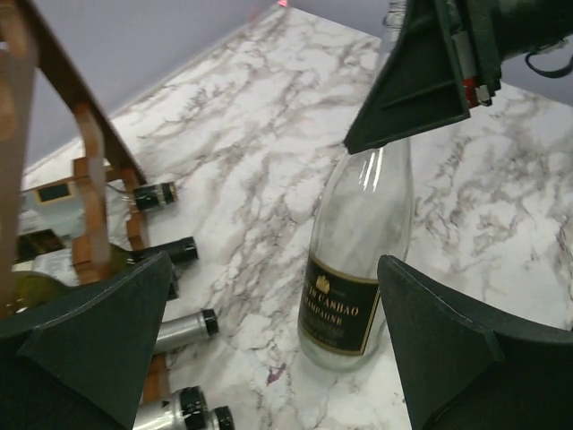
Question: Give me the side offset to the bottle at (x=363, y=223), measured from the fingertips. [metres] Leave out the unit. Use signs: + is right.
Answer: 0.064

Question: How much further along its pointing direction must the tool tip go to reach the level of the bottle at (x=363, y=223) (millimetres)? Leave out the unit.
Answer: 90

